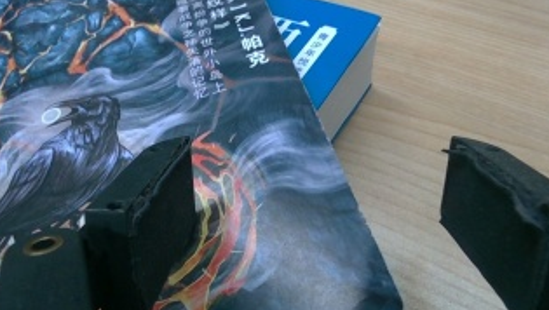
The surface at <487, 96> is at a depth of 17.3 centimetres.
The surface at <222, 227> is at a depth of 9.4 centimetres.
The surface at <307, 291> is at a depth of 9.0 centimetres.
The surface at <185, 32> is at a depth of 14.9 centimetres.
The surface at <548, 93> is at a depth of 16.8 centimetres.
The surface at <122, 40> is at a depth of 15.3 centimetres.
